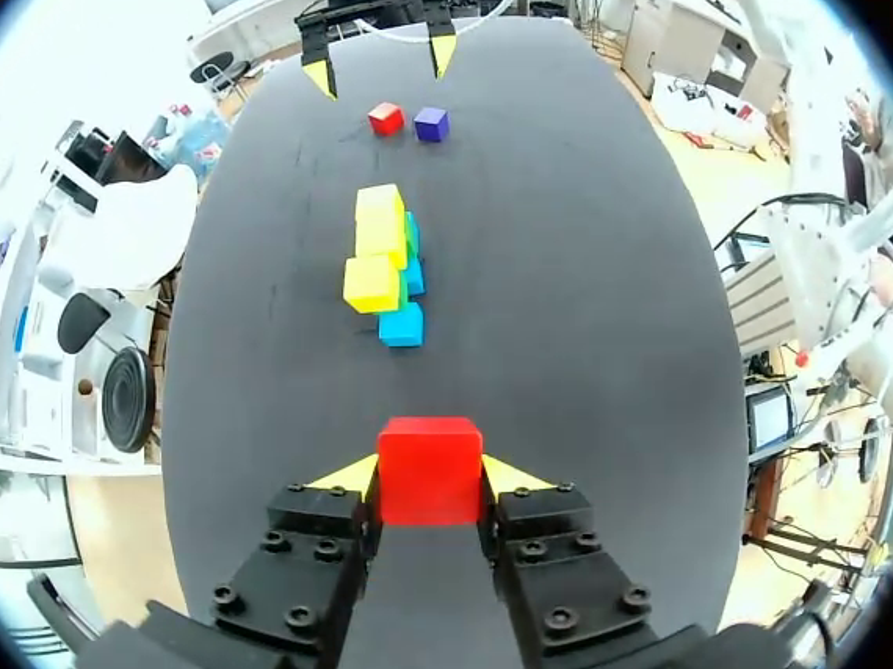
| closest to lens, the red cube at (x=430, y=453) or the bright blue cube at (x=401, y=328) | the red cube |
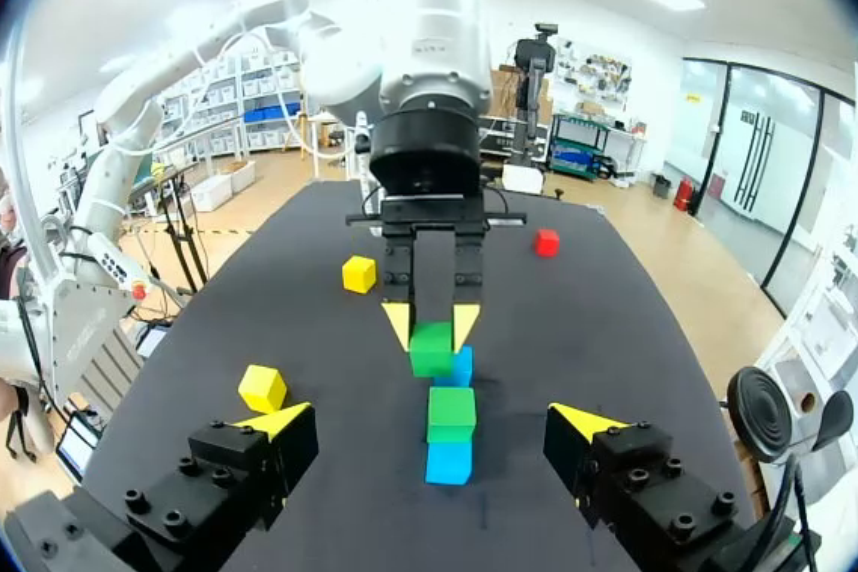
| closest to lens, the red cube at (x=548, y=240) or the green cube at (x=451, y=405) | the green cube |
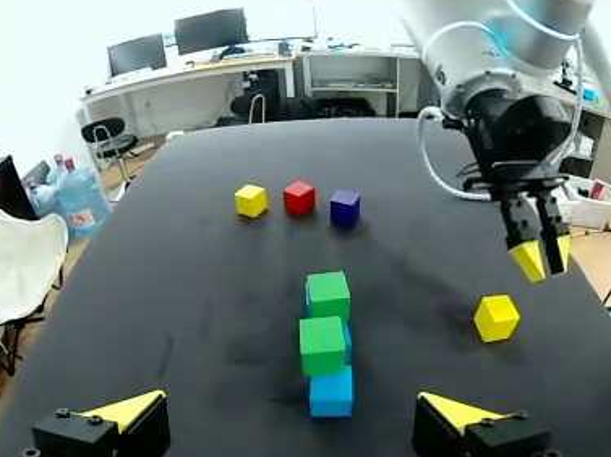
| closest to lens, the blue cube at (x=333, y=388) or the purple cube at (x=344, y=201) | the blue cube |
